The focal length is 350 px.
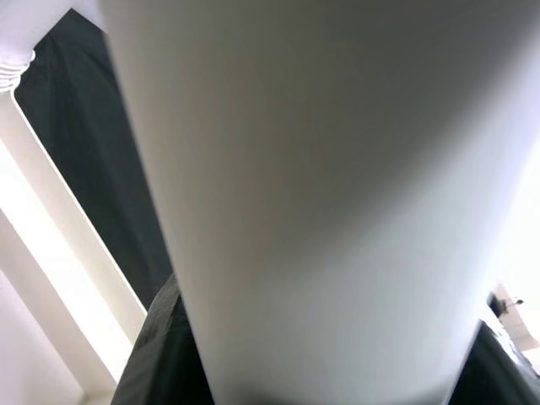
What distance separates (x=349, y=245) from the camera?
48 millimetres

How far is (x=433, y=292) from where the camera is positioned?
0.175ft

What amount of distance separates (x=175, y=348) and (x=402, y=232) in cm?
4.3

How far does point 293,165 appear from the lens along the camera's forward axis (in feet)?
0.14

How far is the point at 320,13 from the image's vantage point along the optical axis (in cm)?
3.9

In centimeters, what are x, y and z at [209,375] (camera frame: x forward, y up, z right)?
(6.2, -3.1, -1.2)

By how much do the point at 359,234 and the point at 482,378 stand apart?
1.56 inches

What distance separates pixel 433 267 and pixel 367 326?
1.4 centimetres

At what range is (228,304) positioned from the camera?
0.06 metres

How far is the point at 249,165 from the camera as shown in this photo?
4.5 cm

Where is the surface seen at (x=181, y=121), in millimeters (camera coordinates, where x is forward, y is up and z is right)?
(47, 11, -13)

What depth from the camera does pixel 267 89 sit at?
0.04 m

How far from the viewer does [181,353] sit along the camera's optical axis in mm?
59

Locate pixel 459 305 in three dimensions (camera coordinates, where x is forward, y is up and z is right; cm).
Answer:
(5.8, -1.8, 3.1)

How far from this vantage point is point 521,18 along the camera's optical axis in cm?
3.8

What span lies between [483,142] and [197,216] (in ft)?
0.13

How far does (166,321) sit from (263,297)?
0.02 metres

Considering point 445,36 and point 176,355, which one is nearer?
point 445,36

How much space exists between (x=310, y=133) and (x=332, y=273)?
0.81 inches
